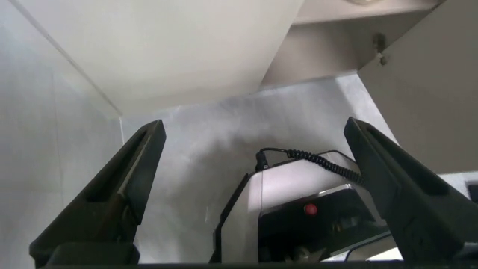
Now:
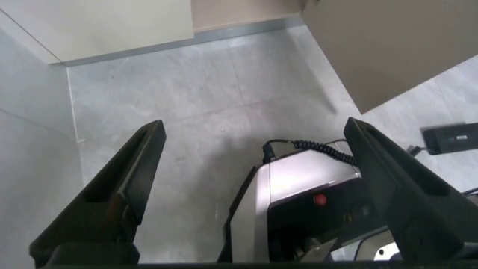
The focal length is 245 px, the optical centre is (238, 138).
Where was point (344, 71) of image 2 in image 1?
[405, 133]
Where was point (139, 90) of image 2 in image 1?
[192, 142]
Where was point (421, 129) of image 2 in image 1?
[466, 183]
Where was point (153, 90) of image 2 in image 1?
[207, 142]
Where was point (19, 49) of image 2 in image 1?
[92, 117]
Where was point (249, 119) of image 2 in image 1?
hidden
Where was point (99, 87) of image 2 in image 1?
hidden
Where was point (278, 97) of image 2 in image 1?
hidden
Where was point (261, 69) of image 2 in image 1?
[313, 119]
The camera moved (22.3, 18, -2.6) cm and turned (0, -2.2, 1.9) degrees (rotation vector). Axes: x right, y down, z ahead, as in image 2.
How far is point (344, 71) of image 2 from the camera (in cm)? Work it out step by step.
Match in image 1: (405, 133)
Lens distortion: small
With the camera's turn undone = (405, 133) rotated by (0, 2.2, -1.9) degrees = (419, 127)
Shift in x = 419 - 344 = 75 px
Pixels from centre = 419 - 238 = 181 px
Depth = (focal length · move right - pixels from centre · move ahead) / shift = (245 · 22.3 - 181 · (-2.6)) / 75 = (5463.5 - (-470.6)) / 75 = 5934.1 / 75 = 79.1 cm
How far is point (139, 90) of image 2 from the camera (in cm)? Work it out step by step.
Match in image 1: (192, 142)
Lens distortion: small
With the camera's turn undone = (192, 142) rotated by (0, 2.2, -1.9) degrees = (202, 143)
Shift in x = 202 - 139 = 63 px
Pixels from centre = 202 - 238 = -36 px
Depth = (focal length · move right - pixels from centre · move ahead) / shift = (245 · 22.3 - (-36) · (-2.6)) / 63 = (5463.5 - 93.6) / 63 = 5369.9 / 63 = 85.2 cm
